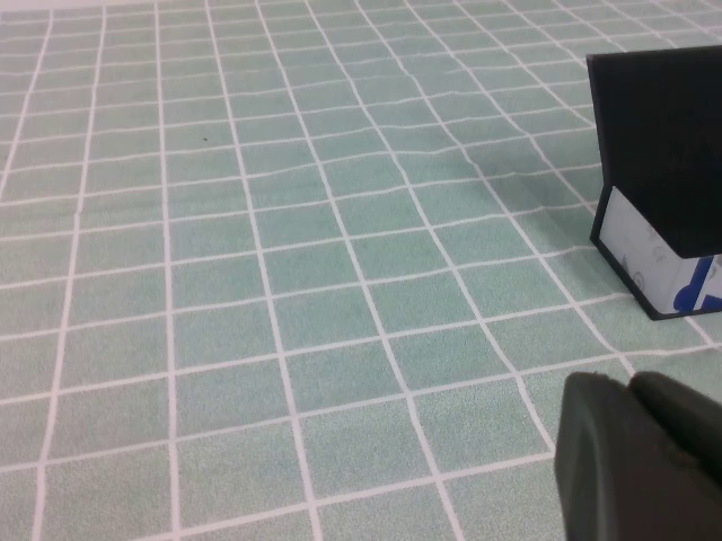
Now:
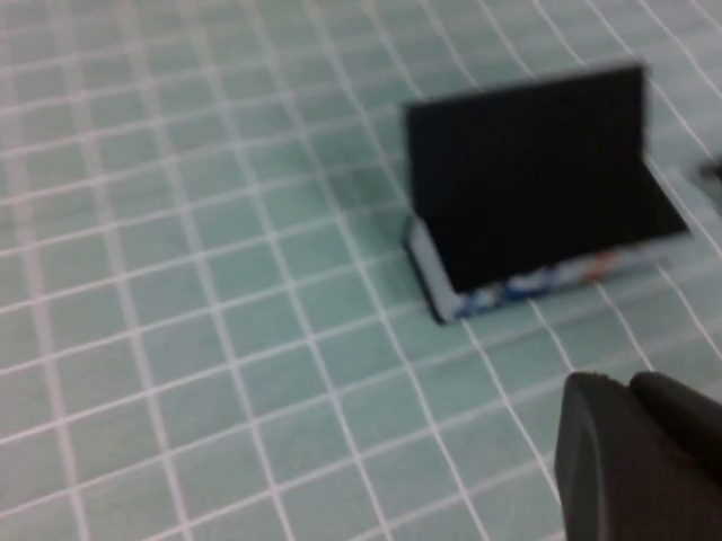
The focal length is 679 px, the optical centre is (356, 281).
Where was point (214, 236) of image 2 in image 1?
[366, 224]
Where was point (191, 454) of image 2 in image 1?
[328, 424]
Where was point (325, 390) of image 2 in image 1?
[505, 370]
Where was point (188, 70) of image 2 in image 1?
[345, 106]
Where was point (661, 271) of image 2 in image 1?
out of view
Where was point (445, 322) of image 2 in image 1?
[660, 316]
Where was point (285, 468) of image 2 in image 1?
[453, 451]
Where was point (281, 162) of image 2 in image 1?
[441, 171]
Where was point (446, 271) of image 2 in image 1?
[663, 236]
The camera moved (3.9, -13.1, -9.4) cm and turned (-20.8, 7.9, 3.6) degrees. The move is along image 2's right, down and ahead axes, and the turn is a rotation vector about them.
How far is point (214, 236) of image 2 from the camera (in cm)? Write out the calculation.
Match in image 1: (366, 224)
Lens distortion: small
Corrected for the turn = (366, 224) rotated by (20.8, -7.9, -3.6) degrees = (255, -44)
Disparity in y = -44 - 236 = -280 px
Pixels from centre = -44 - 281 = -325 px
Depth = (focal length · move down - pixels from centre · move ahead) / disparity = (679 · (-13.1) - (-325) · (-9.4)) / (-280) = (-8894.9 - 3055) / (-280) = -11949.9 / (-280) = 42.7 cm
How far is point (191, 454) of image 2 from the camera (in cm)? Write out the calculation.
Match in image 1: (328, 424)
Lens distortion: small
Corrected for the turn = (328, 424) rotated by (20.8, -7.9, -3.6) degrees = (234, 179)
Disparity in y = 179 - 454 = -275 px
Pixels from centre = 179 - 281 = -102 px
Depth = (focal length · move down - pixels from centre · move ahead) / disparity = (679 · (-13.1) - (-102) · (-9.4)) / (-275) = (-8894.9 - 958.8) / (-275) = -9853.7 / (-275) = 35.8 cm
